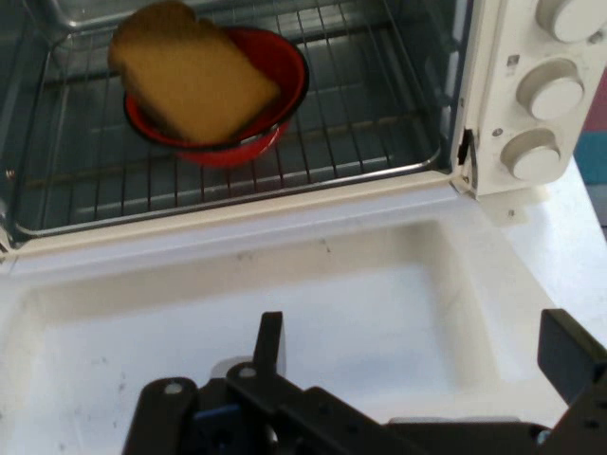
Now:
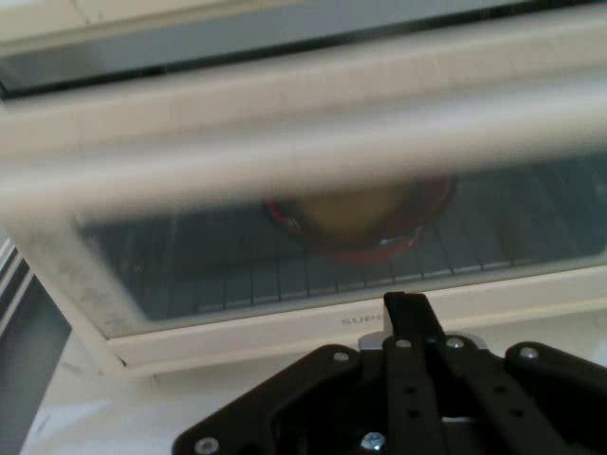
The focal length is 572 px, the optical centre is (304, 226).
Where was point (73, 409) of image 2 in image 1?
out of view
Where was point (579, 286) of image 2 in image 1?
[417, 188]
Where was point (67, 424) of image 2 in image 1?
out of view
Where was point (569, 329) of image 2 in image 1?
[408, 226]
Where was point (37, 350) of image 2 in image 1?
out of view
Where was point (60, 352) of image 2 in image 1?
out of view
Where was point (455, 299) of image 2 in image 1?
[308, 202]
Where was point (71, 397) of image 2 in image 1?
out of view
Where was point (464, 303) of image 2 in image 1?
[316, 206]
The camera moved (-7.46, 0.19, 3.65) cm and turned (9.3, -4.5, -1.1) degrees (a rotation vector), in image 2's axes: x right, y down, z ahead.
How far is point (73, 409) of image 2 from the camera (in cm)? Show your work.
Match in image 1: out of view, so can't triangulate
Estimated depth ≈ 47.4 cm
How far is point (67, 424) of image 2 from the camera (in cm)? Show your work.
Match in image 1: out of view, so can't triangulate
Estimated depth ≈ 46.4 cm
